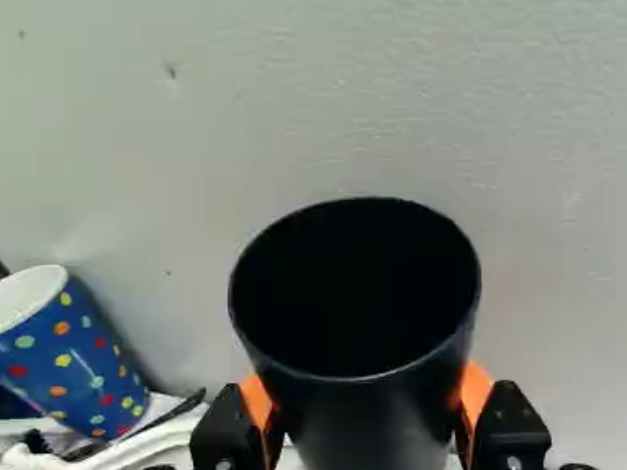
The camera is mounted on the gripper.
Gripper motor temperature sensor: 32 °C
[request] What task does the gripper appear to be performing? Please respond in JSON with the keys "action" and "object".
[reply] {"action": "grasping", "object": "black cup-like container"}
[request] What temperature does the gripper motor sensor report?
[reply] 32 °C
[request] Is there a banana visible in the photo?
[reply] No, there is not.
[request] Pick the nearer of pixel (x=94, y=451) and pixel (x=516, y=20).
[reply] pixel (x=516, y=20)
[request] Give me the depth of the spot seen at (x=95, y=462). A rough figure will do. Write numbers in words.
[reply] two hundred ninety-nine millimetres
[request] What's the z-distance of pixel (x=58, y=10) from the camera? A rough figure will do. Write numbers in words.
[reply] two hundred seven millimetres
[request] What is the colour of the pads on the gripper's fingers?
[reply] Orange
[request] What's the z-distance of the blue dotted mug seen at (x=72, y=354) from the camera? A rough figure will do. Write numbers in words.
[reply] three hundred ten millimetres
